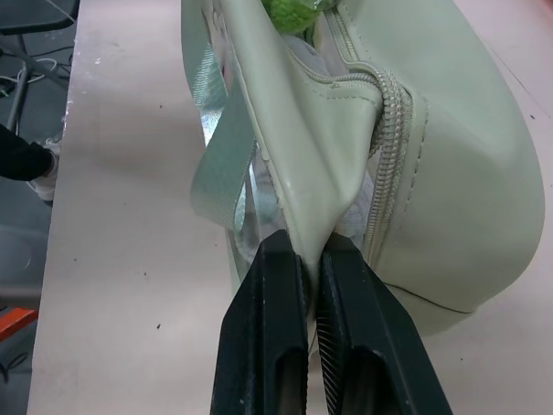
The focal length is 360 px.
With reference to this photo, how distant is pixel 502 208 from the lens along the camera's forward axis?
104mm

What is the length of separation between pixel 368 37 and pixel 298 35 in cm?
3.0

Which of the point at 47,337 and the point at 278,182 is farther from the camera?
the point at 47,337

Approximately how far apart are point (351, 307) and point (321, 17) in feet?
0.37

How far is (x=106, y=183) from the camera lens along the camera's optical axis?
0.851 ft

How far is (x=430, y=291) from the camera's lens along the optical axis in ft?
0.40

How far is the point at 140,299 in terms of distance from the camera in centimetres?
21.5

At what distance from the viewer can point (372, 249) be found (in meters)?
0.10

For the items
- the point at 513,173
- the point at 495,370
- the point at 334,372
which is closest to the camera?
the point at 334,372

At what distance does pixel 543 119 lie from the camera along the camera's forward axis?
29.0 cm

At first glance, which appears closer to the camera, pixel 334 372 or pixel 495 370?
pixel 334 372

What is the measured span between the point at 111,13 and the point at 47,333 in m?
0.34

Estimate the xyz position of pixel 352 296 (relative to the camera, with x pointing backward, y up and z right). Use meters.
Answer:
(-0.067, -0.017, 0.014)

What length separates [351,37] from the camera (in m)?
0.12

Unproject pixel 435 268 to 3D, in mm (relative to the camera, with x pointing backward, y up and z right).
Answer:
(-113, -19, 49)

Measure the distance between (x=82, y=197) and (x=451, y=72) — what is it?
24.3 cm

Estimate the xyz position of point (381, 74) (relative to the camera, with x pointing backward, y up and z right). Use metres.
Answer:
(-0.093, 0.034, 0.027)

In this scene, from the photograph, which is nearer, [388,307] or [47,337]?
[388,307]

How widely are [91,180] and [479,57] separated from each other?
0.25 meters

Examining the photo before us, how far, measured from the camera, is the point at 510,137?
0.10 metres

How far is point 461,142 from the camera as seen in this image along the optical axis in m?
0.09

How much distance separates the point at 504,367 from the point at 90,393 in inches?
8.67

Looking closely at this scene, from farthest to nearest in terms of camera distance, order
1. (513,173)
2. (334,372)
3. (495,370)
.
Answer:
1. (495,370)
2. (513,173)
3. (334,372)
